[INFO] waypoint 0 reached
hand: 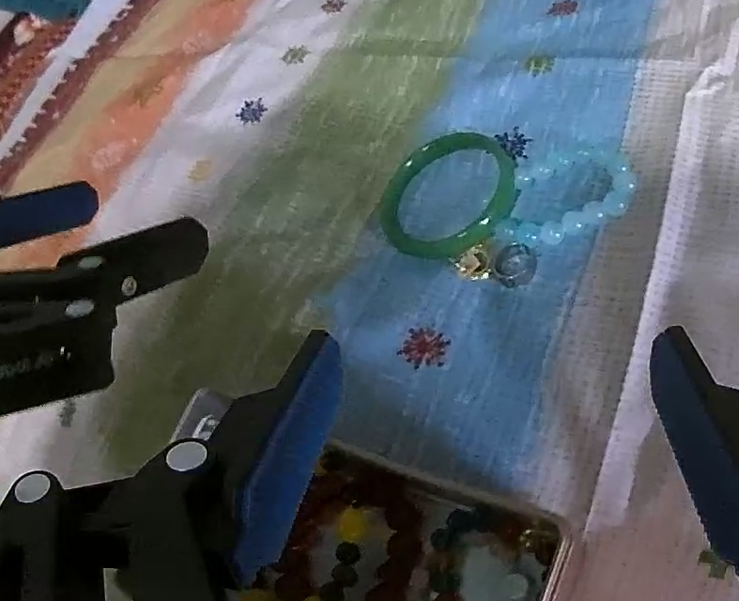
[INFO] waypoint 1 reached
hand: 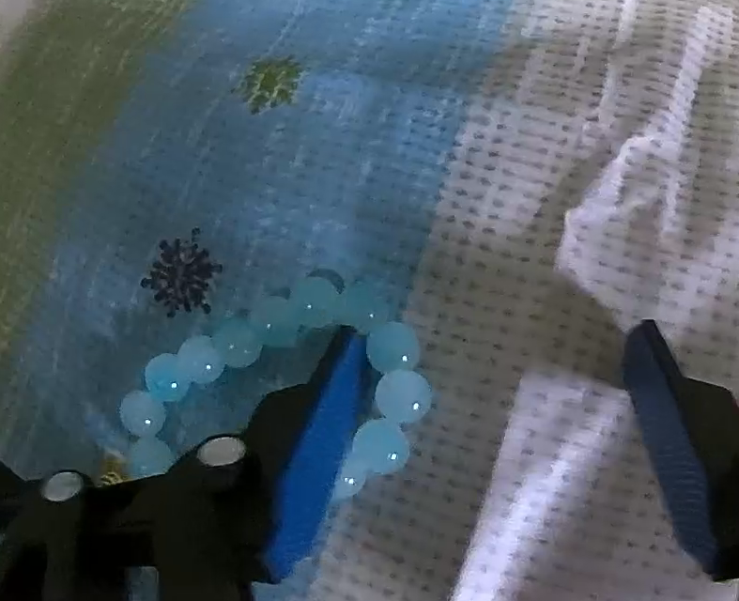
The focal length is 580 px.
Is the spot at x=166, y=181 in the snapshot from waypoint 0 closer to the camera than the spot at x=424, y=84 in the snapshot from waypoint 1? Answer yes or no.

no

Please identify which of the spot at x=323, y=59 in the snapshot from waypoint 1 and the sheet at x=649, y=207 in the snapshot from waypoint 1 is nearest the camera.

sheet at x=649, y=207 in the snapshot from waypoint 1

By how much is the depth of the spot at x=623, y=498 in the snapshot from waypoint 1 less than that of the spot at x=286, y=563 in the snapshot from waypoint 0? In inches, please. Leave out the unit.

5.1

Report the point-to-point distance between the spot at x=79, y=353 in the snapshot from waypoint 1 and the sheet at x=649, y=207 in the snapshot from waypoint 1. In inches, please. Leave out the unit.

6.0

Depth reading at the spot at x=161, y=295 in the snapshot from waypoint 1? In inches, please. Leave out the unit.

5.7

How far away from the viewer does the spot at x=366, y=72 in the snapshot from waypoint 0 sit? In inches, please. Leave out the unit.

14.0

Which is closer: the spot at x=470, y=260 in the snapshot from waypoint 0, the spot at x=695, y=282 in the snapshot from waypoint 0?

spot at x=695, y=282 in the snapshot from waypoint 0

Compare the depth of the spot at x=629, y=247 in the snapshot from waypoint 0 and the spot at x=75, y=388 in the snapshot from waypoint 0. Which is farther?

spot at x=629, y=247 in the snapshot from waypoint 0

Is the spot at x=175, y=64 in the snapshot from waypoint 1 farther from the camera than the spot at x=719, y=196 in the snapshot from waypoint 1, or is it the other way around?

spot at x=175, y=64 in the snapshot from waypoint 1

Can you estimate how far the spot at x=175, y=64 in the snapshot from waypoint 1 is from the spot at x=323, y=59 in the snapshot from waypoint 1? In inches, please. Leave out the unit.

2.1

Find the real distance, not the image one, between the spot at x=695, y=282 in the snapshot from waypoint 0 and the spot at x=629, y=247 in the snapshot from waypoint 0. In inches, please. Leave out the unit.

1.3

